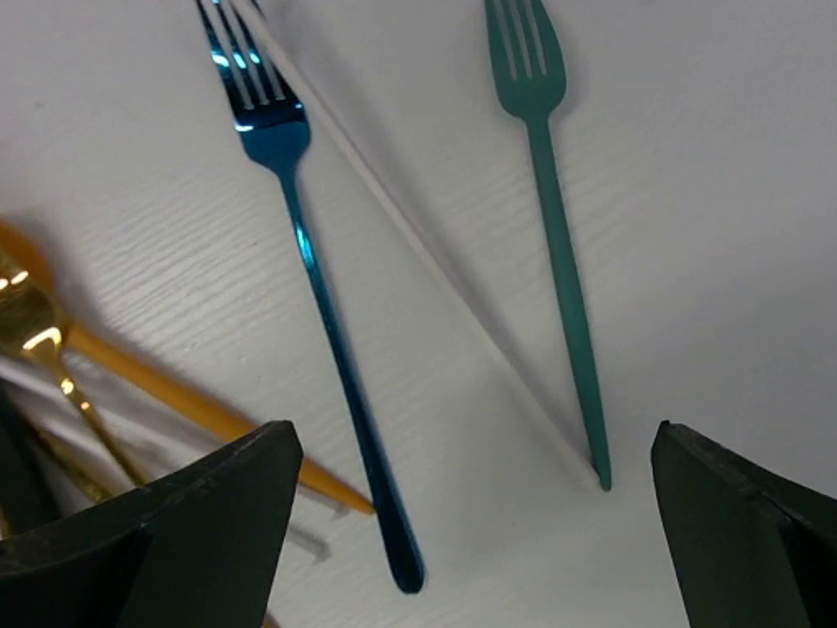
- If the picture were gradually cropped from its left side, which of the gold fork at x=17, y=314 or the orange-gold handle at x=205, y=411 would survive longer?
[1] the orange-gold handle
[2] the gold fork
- 1
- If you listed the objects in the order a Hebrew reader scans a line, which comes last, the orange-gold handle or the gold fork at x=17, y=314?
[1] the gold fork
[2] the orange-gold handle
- 1
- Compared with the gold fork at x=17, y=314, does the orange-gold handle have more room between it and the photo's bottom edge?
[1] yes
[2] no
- 2
